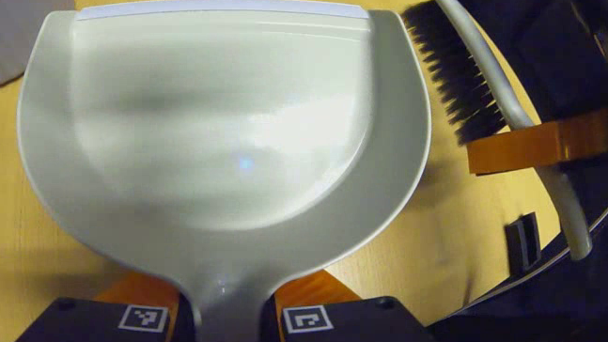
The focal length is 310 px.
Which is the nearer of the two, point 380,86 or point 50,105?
point 50,105

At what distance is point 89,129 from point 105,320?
11.1 cm

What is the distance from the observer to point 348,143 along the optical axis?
6.30 inches

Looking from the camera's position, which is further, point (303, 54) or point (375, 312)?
point (303, 54)

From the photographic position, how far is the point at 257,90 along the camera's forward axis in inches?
5.83

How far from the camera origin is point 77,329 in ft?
0.180

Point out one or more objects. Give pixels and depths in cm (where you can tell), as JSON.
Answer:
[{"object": "dustpan", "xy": [225, 112], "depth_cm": 14.6}, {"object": "broom", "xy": [483, 74]}]

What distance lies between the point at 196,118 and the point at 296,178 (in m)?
0.061

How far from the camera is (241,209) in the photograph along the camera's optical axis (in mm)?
144

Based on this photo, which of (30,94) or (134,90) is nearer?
(30,94)

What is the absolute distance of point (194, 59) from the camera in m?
0.133

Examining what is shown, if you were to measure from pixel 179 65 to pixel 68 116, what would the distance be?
0.067 meters

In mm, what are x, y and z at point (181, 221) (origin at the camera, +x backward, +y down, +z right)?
(-134, 29, -57)

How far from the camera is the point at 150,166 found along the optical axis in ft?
0.443

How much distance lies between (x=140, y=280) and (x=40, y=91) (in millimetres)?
111

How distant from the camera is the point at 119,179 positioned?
0.419ft

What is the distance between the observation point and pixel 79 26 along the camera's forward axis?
0.357 ft

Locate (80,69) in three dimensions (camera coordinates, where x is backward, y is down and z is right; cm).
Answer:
(-11.6, -6.0, -11.5)
